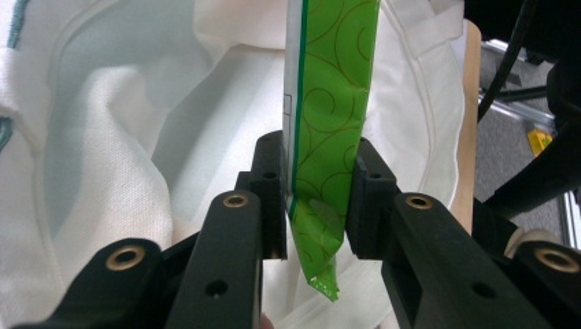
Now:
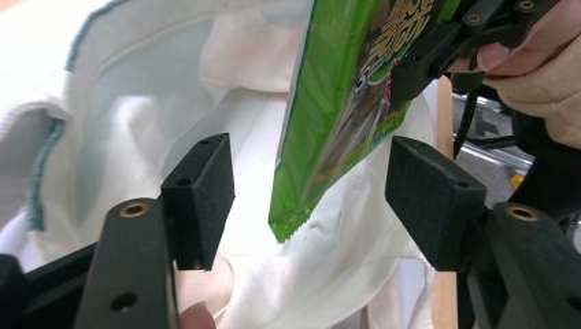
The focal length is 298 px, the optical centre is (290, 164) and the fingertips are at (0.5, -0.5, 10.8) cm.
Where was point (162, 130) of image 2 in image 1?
[153, 101]
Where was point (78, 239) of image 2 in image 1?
[54, 252]
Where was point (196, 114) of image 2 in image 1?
[193, 77]
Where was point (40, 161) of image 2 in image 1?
out of view
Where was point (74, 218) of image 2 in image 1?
[46, 226]
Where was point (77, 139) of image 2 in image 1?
[36, 134]
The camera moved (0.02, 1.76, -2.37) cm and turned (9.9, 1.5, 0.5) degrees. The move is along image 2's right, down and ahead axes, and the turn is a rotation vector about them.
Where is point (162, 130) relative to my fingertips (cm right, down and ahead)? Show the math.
In image 1: (153, 101)
Lens distortion: small
Without the rotation = (153, 101) rotated by (-9.9, -1.5, -0.5) degrees = (146, 154)
Disparity in y = 154 - 130 = 24 px
Pixels from centre = 154 - 164 = -10 px
Depth = (focal length × move down - pixels from centre × move ahead) / disparity = (298 × 1.76 - (-10) × (-2.37)) / 24 = (524.48 - 23.7) / 24 = 500.78 / 24 = 20.9 cm
Right of the camera = (x - centre x) × depth / focal length = (162 - 290) × 20.9 / 298 = -9.0 cm
Down from the camera = (y - centre y) × depth / focal length = (130 - 164) × 20.9 / 298 = -2.4 cm
From the fingertips = (right, down, depth) - fingertips = (-9.0, -2.4, 20.9) - (0.5, -0.5, 10.8) = (-9.5, -1.9, 10.1) cm
Between the fingers? no
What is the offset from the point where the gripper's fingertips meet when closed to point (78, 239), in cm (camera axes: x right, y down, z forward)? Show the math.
In image 1: (54, 252)
Lens distortion: small
Without the rotation = (54, 252) rotated by (-9.9, -1.5, -0.5) degrees = (24, 317)
Disparity in y = 317 - 239 = 78 px
Pixels from centre = 317 - 164 = 153 px
Depth = (focal length × move down - pixels from centre × move ahead) / disparity = (298 × 1.76 - 153 × (-2.37)) / 78 = (524.48 - (-362.61)) / 78 = 887.09 / 78 = 11.4 cm
Right of the camera = (x - centre x) × depth / focal length = (78 - 290) × 11.4 / 298 = -8.1 cm
Down from the camera = (y - centre y) × depth / focal length = (239 - 164) × 11.4 / 298 = 2.9 cm
From the fingertips = (right, down, depth) - fingertips = (-8.1, 2.9, 11.4) - (0.5, -0.5, 10.8) = (-8.6, 3.4, 0.6) cm
Between the fingers? no
